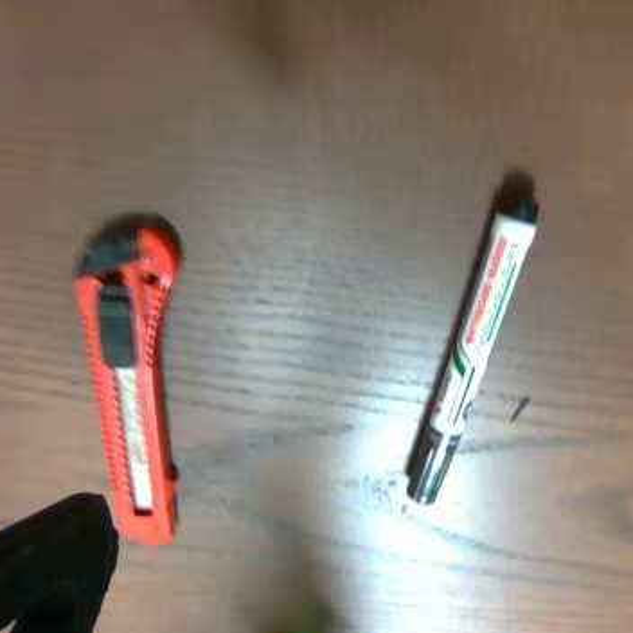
- Is the gripper's aim off the marker near (515, 222) by no more than 3 cm?
- Nope
- How far is the marker near (515, 222) in front of your fingers, counting only the direction they point? In centimetres, please. Roughly is fine. Tell me briefly.
- Something like 14 cm.
